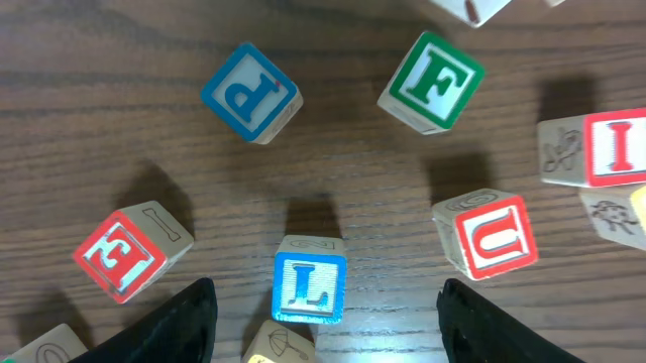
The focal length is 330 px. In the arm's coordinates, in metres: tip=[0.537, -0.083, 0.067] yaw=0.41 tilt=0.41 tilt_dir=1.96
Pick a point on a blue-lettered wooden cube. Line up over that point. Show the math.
Blue-lettered wooden cube: at (252, 96)
Spot straight below the gripper: (322, 258)
Gap right in the picture: about -0.028 m
Gap up in the picture: about 0.066 m
Picture right, in the arm's axes = (cos(yaw), sin(yaw)) = (cos(0.41), sin(0.41)) = (0.917, 0.399)
Picture up, in the arm's axes = (-sin(yaw), cos(yaw)) = (-0.399, 0.917)
Move = gap right * picture right + gap up * picture up = -0.028 * (0.917, 0.399) + 0.066 * (-0.399, 0.917) = (-0.052, 0.049) m
Target = tip + move = (0.537, -0.083) + (-0.052, 0.049) = (0.485, -0.034) m
Distance to move = sqrt((-0.052)^2 + 0.049^2) = 0.071 m
Lined up before the move (within 0.02 m)? 0.071 >= 0.02, so no
